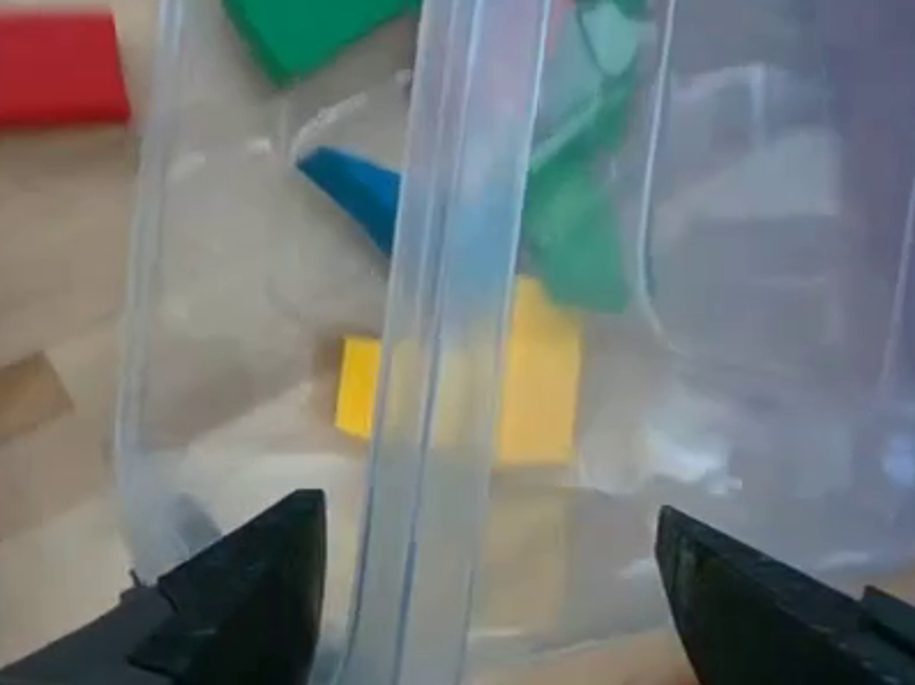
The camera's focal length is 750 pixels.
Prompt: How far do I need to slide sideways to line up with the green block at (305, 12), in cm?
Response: My estimate is 4.6 centimetres left.

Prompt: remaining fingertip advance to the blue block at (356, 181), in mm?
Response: I'd say 150 millimetres.

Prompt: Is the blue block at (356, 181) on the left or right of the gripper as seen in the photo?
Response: Left, no doubt.

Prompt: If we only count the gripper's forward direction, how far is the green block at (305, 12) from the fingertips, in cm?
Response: Around 16.4 centimetres to go.

